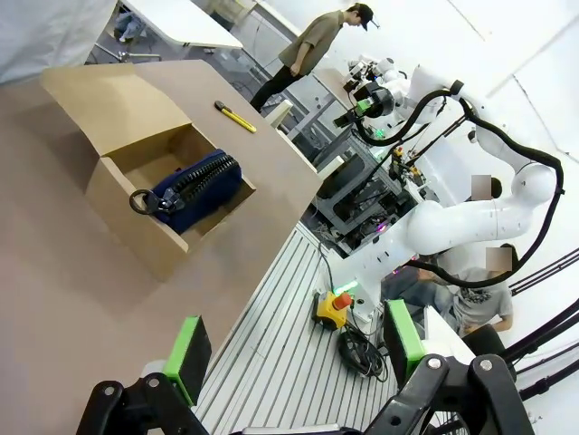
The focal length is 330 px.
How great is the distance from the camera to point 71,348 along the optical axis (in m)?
0.300

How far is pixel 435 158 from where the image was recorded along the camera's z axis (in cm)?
247.8

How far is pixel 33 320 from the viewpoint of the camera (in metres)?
0.281

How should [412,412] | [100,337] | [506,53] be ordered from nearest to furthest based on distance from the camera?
[412,412] → [100,337] → [506,53]

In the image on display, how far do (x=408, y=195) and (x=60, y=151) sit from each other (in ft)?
7.759

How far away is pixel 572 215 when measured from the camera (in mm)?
2278

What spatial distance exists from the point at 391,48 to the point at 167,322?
387.6 cm

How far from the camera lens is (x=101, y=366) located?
31.5 cm

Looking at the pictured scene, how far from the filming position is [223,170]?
0.504 m

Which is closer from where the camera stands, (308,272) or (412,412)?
(412,412)

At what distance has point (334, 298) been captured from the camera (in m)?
0.865

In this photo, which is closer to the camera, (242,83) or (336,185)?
(336,185)

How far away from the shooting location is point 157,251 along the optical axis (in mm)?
422

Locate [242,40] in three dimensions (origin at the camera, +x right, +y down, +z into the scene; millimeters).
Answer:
(-565, -2116, 3384)

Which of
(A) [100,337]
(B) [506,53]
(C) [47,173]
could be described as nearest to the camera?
(A) [100,337]

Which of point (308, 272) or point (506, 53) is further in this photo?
point (506, 53)

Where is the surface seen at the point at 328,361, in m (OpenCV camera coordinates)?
(0.099, 0.357, 0.793)

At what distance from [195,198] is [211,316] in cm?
18.1

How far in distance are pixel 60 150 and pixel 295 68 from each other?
2350 millimetres

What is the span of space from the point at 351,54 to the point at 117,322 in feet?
12.848

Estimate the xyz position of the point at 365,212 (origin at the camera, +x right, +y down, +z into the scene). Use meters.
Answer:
(0.610, -0.084, 2.644)

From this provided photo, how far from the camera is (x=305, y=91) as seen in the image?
11.990ft

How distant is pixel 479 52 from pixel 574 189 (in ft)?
6.117
